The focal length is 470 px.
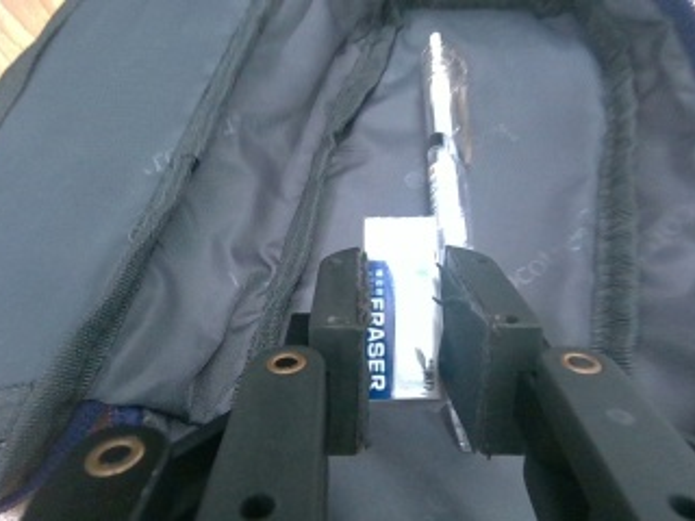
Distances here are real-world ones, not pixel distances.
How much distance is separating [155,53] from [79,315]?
0.090 m

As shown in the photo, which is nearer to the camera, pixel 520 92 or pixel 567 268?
pixel 567 268

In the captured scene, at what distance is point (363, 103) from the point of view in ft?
0.569

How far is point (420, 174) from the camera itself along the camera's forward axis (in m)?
0.157

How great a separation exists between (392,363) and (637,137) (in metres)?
0.123

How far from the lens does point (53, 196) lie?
0.137 metres

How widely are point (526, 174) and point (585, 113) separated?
0.102ft

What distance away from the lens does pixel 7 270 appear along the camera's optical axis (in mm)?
128

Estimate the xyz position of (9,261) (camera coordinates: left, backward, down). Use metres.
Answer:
(0.091, -0.129, 0.000)

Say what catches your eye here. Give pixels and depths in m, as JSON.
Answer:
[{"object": "white eraser", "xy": [400, 315], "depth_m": 0.089}, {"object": "silver pen", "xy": [446, 153], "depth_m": 0.152}]

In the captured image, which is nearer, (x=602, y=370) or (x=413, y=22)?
(x=602, y=370)

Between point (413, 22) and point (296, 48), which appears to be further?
point (413, 22)

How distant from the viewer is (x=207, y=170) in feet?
0.459

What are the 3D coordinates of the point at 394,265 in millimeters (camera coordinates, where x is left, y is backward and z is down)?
(-9, -93, 1)

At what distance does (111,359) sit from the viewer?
113 millimetres

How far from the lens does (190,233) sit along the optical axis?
5.25 inches

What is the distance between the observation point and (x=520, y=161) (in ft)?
0.512

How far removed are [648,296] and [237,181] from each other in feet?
0.407
